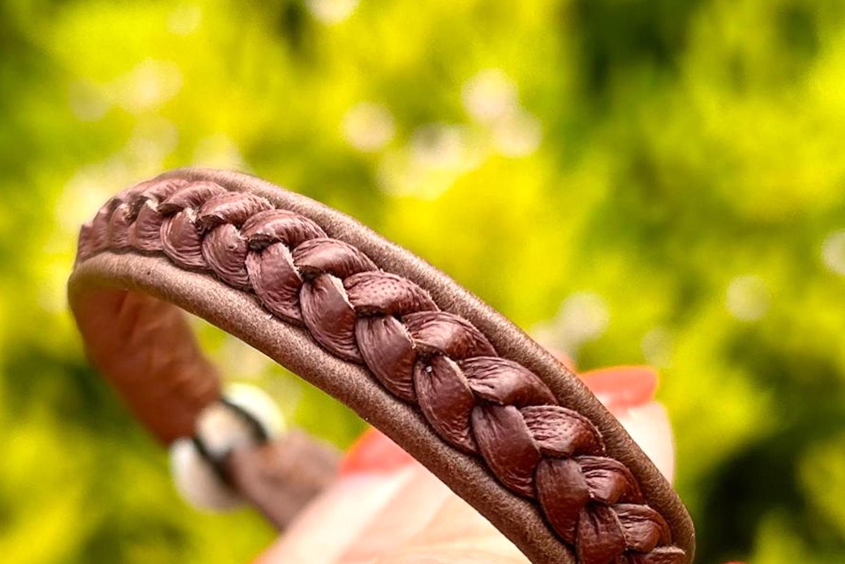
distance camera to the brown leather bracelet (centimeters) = 12.7
